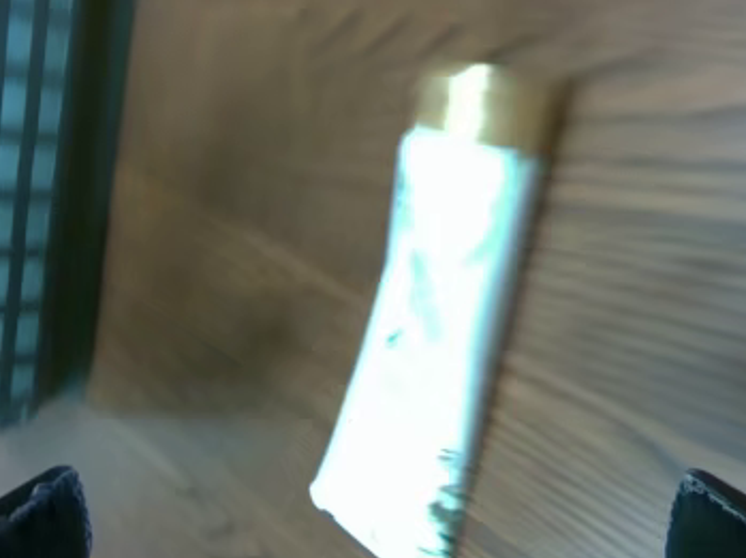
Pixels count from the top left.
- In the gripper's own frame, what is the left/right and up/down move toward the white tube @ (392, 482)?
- 0.3in to the right, 5.0in down
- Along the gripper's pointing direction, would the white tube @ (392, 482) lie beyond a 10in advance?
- No
